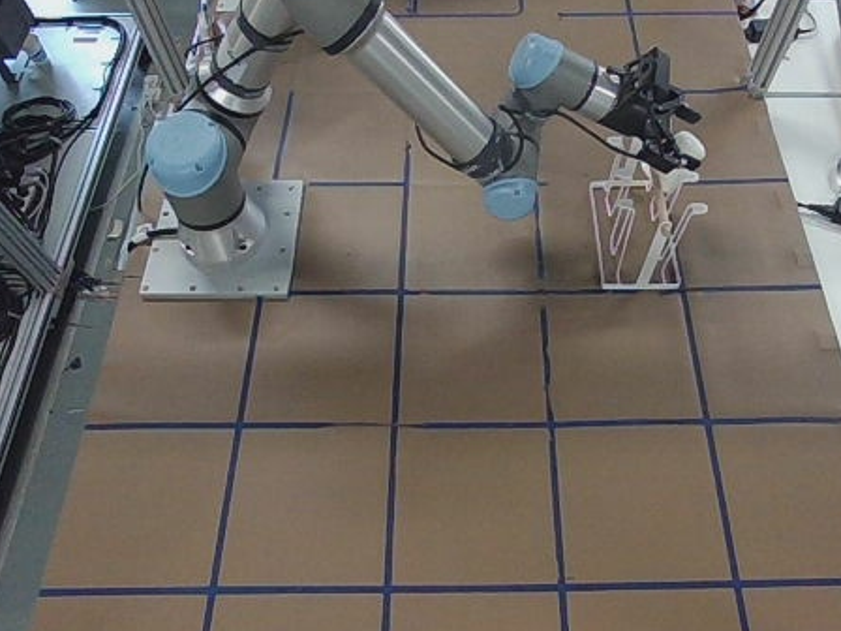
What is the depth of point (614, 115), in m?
1.01
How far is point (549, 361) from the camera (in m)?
1.11
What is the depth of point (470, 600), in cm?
93.6
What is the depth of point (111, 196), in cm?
231.5
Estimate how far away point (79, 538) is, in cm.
98.1
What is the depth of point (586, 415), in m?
1.07
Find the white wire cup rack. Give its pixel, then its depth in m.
(633, 252), 1.206 m
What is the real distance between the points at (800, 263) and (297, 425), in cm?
88.6
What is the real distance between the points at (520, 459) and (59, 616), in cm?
66.5
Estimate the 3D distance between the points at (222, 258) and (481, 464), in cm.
56.2
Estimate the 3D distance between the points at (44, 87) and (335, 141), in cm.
164.8
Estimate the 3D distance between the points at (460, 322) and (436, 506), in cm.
30.8
